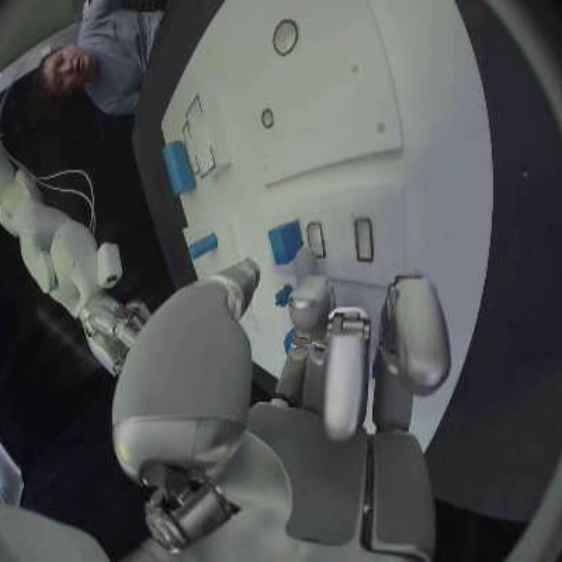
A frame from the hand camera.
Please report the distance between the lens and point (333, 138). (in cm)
10.8

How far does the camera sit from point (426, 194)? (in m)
0.089

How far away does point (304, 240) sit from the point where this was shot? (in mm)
157

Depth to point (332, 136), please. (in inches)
4.3

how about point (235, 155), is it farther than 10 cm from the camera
Yes.

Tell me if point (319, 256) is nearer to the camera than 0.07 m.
No.

